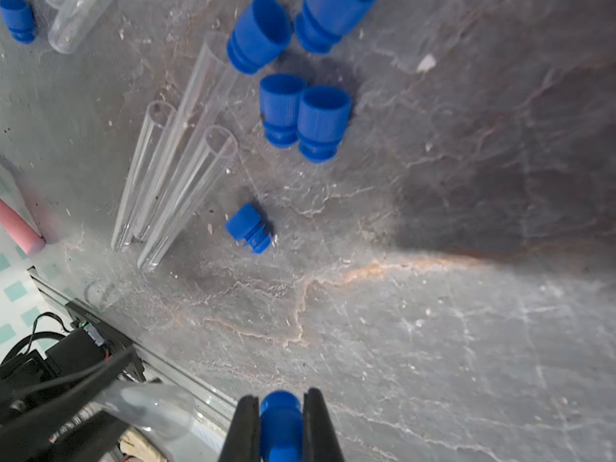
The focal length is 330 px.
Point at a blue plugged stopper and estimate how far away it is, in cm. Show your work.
Location: (259, 38)
Edges: (237, 20), (280, 53)
Size in the image = √((280 − 237)² + (53 − 20)²) = 54 px
Physical size ≈ 1.6 cm
Depth = focal length × physical size ÷ size in the image = 330 × 1.6 ÷ 54 = 9.8 cm
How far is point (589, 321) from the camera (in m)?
0.09
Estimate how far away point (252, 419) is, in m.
0.09
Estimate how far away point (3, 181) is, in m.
0.46
